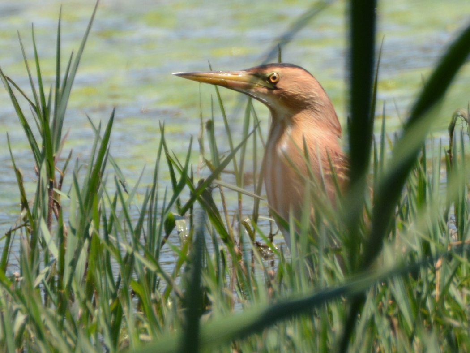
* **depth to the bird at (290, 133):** 61.7 centimetres
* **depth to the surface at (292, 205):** 58.0 centimetres
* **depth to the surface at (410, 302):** 43.8 centimetres
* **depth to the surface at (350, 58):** 29.1 centimetres
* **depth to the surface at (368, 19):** 29.2 centimetres
